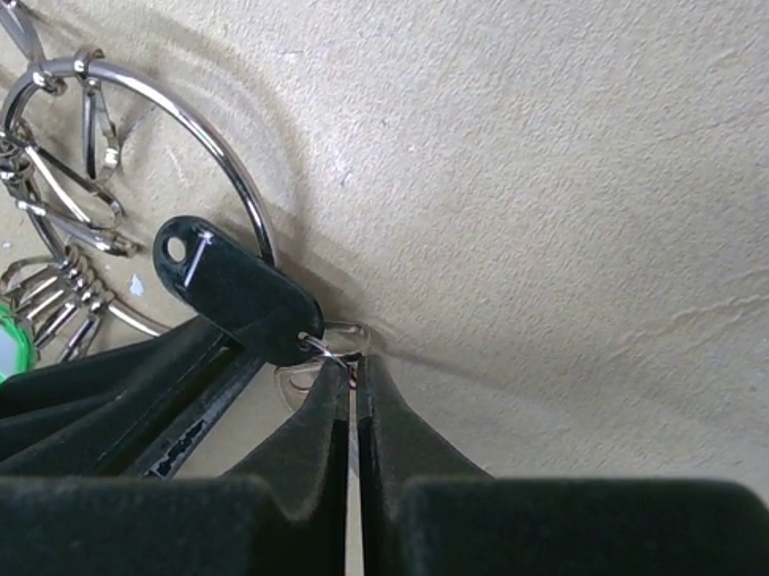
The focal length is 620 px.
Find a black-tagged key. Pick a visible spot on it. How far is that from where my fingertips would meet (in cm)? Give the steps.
Where the fingertips would meet: pixel (355, 367), depth ~ 15.0 cm
Black-tagged key: pixel (260, 307), depth ~ 14.9 cm
Ahead = object depth - fingertip depth = 14.9 - 15.0 = -0.1 cm
Right of the fingertips ~ -2.3 cm
Down from the fingertips ~ -1.4 cm
Straight-line distance = sqrt(ahead**2 + right**2 + down**2) = sqrt((-0.1)**2 + (-2.3)**2 + (-1.4)**2) = 2.7 cm
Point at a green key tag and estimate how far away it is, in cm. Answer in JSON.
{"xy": [7, 355], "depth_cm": 23.0}
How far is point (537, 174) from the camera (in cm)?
12.3
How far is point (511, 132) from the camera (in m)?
0.121
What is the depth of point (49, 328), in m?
0.211
